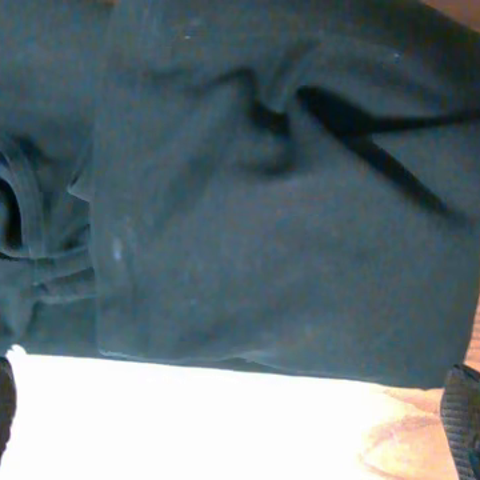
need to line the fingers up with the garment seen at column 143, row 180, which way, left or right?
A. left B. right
A
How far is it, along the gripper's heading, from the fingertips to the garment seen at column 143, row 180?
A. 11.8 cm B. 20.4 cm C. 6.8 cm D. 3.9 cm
A
